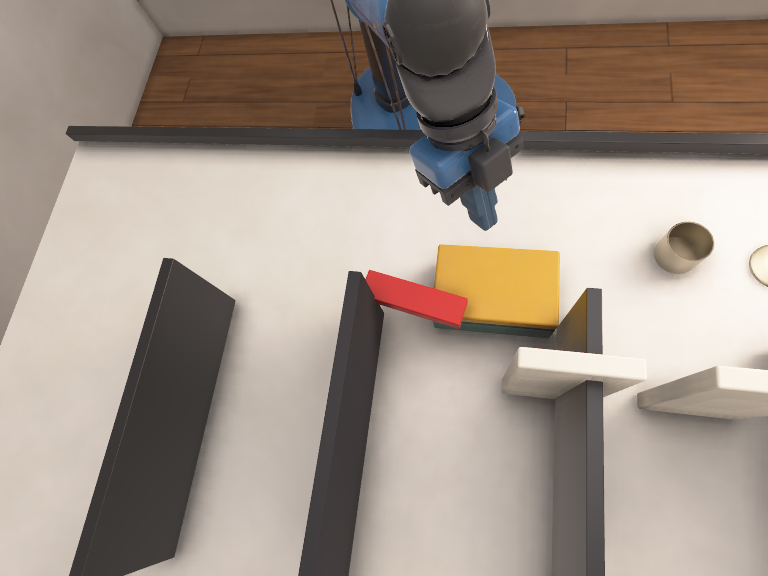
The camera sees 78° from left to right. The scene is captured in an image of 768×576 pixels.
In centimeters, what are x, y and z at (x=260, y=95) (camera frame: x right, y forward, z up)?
(-53.7, 206.2, 83.8)

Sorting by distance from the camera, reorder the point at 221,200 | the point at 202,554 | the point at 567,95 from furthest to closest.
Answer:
the point at 567,95 → the point at 221,200 → the point at 202,554

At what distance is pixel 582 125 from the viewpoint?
1.768m

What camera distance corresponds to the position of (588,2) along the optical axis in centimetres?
182.4

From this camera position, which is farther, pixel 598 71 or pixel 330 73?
pixel 330 73

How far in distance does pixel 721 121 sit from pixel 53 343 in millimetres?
2090

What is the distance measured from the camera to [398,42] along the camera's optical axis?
34.2 cm

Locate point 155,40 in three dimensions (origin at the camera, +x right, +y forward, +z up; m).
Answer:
(-1.076, 2.231, 1.166)

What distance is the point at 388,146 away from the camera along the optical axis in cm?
82.9

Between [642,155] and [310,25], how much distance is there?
1.801 meters

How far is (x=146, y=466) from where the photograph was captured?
591 mm

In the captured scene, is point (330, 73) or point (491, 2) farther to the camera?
point (330, 73)

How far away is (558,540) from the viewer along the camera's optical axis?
1.846 ft

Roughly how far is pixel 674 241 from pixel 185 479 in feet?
2.609

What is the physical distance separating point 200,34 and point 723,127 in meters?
2.231

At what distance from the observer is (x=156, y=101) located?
2146mm

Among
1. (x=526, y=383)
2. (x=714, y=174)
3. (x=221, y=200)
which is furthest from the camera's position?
(x=221, y=200)

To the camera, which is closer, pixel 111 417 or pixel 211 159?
pixel 111 417

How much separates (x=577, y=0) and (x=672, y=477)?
72.88 inches

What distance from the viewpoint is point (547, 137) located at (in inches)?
29.97

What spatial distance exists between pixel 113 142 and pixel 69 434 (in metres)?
0.562

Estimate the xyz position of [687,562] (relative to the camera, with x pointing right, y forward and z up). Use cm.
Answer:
(37.1, 57.9, -33.6)

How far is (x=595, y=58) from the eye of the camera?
73.04 inches
